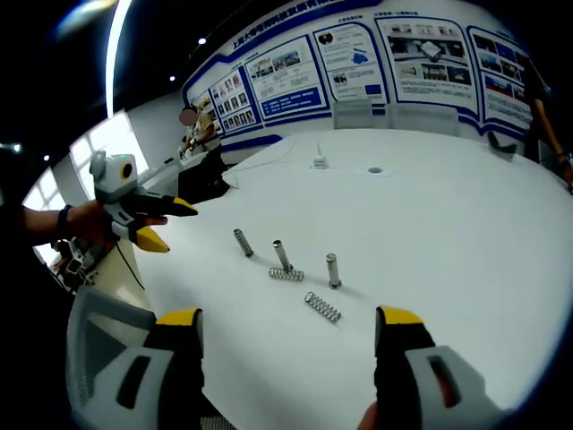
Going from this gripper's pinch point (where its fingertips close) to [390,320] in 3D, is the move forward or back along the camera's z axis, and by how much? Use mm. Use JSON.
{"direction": "back", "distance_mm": 38}

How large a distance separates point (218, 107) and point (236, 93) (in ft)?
2.105

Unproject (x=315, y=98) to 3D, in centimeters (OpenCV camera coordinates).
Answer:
(32.3, -153.6, 198.4)

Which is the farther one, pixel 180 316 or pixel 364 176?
pixel 364 176

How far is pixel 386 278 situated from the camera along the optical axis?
0.222 m

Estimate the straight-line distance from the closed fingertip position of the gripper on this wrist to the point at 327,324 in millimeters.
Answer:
102

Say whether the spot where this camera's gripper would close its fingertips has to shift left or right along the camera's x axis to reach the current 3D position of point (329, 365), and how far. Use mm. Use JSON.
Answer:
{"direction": "right", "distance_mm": 38}

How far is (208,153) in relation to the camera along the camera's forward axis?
2.098 m

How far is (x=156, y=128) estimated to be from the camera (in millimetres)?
3147

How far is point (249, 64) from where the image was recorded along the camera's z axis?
6.756ft

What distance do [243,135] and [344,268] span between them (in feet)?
11.203

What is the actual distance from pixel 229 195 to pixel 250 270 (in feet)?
1.193

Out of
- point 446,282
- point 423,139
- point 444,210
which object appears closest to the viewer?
point 446,282

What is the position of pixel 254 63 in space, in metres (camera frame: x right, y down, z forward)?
(-0.513, -2.323, 1.999)

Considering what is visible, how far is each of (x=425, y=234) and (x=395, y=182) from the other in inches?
7.52

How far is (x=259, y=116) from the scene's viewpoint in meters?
2.660

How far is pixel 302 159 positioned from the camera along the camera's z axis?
2.288 feet

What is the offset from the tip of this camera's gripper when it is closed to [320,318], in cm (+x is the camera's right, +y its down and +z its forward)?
(3.3, 5.6, 8.2)

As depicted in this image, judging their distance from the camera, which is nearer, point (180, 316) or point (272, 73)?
point (180, 316)

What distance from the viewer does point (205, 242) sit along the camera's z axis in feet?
1.357

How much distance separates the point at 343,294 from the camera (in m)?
0.225

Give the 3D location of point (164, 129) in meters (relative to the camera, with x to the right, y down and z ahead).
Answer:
(-2.947, -2.170, 3.317)

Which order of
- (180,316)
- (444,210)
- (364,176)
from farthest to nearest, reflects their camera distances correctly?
(364,176), (444,210), (180,316)

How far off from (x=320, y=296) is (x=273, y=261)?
0.107 m

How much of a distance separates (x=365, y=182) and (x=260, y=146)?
298.2cm

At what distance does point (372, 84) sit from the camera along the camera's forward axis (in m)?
1.477

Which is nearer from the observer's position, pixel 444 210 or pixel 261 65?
pixel 444 210
